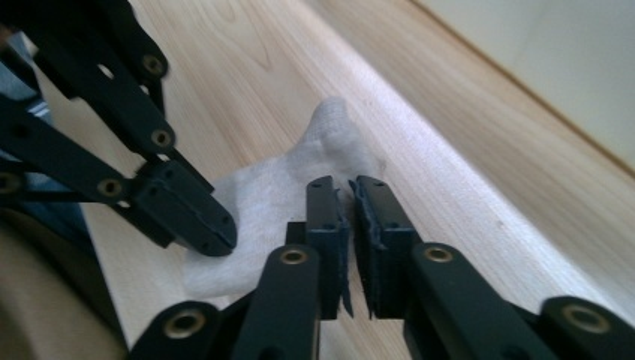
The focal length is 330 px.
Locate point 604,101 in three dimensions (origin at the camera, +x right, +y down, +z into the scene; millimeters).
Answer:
(107, -29, 120)

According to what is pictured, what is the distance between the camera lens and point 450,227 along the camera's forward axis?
0.449ft

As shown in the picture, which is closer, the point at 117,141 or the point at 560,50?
the point at 560,50

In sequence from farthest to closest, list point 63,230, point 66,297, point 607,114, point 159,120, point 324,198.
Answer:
point 63,230 > point 66,297 > point 607,114 > point 159,120 > point 324,198

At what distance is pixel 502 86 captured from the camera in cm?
15.7

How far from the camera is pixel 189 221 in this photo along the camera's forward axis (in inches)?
4.27

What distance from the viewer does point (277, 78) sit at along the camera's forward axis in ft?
0.59

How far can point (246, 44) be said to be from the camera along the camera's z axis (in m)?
0.19

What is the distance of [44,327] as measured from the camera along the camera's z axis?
0.16 meters

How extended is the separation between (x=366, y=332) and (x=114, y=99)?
0.12 m

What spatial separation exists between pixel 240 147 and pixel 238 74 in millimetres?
47

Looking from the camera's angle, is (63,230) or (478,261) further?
(63,230)

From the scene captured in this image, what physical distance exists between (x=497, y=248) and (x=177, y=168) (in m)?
0.12

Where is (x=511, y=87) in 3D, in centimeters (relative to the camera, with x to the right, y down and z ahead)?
(9.4, -4.4, 15.6)

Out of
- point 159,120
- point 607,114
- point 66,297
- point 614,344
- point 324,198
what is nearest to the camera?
point 614,344

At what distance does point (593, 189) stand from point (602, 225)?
0.050 feet

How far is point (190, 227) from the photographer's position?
0.359 feet

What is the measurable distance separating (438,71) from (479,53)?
2.2cm

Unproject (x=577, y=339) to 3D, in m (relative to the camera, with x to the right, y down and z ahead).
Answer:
(0.038, 0.023, 0.047)

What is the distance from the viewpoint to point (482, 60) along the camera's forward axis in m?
0.16

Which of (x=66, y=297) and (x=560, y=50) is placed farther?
(x=66, y=297)

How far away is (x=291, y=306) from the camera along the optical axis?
49 millimetres

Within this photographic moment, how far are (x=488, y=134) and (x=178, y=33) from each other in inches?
7.45
